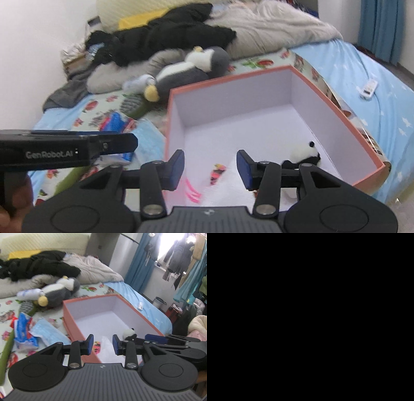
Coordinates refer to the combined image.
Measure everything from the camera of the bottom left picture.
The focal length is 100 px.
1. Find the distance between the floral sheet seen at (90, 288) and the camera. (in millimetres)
Approximately 759 millimetres.
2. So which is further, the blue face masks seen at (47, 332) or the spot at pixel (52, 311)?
That's the spot at pixel (52, 311).
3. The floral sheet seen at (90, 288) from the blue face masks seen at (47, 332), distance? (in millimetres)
It's about 514 millimetres.
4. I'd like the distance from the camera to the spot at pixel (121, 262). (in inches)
Its depth is about 79.7 inches.
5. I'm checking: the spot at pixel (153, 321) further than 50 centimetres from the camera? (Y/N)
Y.
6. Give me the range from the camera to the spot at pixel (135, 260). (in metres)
Somewhere near 2.141 metres.
